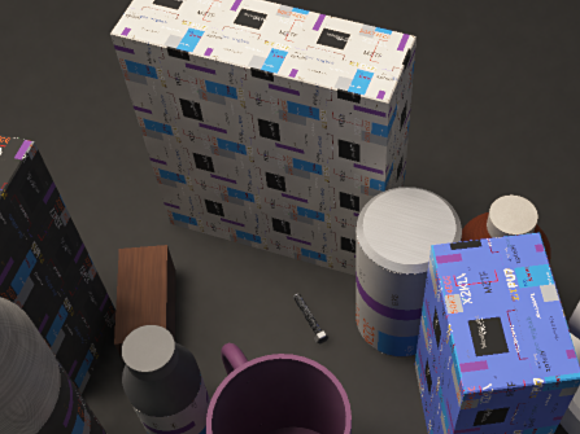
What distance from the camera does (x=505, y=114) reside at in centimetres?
74.2

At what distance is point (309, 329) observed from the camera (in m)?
0.632

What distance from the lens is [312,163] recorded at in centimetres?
56.3

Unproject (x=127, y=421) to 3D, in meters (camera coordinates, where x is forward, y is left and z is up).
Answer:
(0.599, 0.112, -0.142)

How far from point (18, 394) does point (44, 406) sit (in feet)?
0.090

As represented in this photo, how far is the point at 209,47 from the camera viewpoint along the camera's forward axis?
523 millimetres

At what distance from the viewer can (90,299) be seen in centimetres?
59.7

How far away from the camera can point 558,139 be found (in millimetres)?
723

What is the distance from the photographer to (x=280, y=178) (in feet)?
1.931

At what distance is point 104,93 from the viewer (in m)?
0.780

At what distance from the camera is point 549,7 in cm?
81.6

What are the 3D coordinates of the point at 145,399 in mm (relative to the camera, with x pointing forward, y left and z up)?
(512, 85, -108)

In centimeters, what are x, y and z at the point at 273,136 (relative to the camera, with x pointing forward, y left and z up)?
(55.5, 1.0, 5.1)
